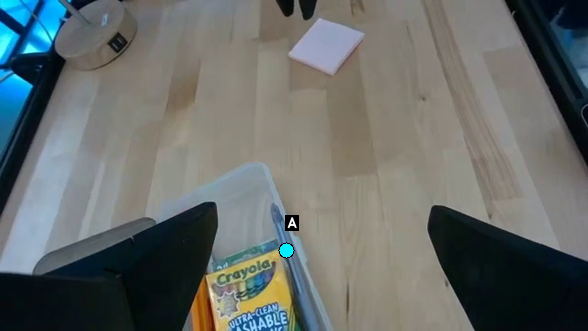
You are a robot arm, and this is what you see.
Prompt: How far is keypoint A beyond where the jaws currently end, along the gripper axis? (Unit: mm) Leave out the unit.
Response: 158

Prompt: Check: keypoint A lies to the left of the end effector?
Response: Yes

